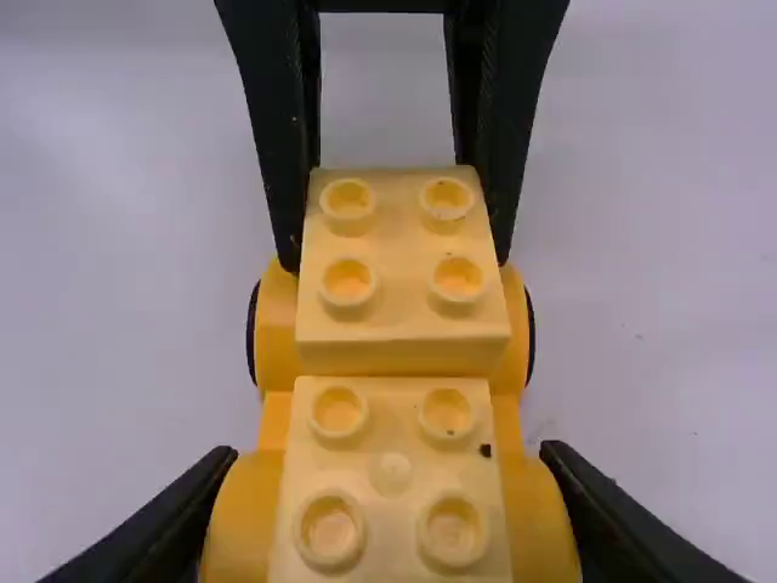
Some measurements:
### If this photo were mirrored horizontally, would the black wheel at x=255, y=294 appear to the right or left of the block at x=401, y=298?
right

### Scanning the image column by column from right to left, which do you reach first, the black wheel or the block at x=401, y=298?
the block

